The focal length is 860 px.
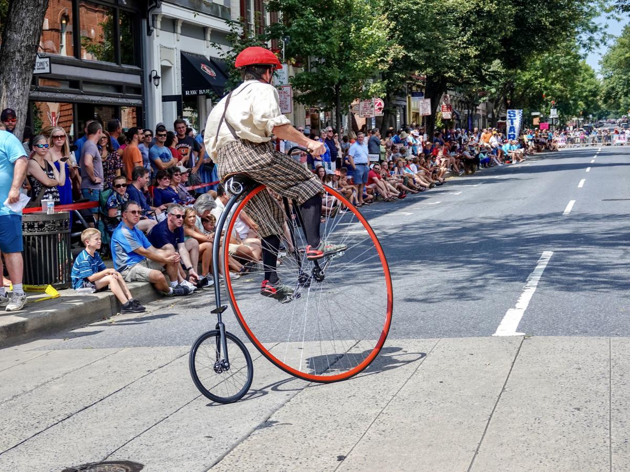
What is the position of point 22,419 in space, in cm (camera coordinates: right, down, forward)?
(-176, 111, 519)

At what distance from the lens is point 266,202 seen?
5.59 m

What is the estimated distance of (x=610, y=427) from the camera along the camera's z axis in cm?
430

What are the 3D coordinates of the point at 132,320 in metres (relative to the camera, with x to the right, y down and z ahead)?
(-1.90, 0.88, 8.95)

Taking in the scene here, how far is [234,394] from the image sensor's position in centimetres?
538

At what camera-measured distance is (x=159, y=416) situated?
5035 millimetres

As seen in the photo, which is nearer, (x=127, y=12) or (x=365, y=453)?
(x=365, y=453)

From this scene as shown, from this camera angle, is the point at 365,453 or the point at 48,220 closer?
the point at 365,453

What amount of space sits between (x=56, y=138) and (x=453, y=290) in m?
5.96

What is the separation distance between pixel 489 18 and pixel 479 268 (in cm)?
3393

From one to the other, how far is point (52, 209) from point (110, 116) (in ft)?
45.7

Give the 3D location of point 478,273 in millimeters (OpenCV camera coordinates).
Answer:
(1899, 432, 9962)

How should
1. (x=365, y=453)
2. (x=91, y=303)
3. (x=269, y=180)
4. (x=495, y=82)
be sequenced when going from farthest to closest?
(x=495, y=82)
(x=91, y=303)
(x=269, y=180)
(x=365, y=453)

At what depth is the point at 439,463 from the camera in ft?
12.9

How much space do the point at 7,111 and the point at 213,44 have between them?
55.7ft

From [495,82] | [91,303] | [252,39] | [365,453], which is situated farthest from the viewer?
[495,82]

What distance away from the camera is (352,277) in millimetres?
7965

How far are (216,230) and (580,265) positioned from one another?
631cm

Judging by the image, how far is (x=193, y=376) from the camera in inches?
199

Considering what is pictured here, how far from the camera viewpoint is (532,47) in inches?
1780

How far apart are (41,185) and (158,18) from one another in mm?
15289

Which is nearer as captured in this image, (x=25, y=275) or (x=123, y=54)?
(x=25, y=275)

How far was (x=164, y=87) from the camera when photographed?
26.7 metres
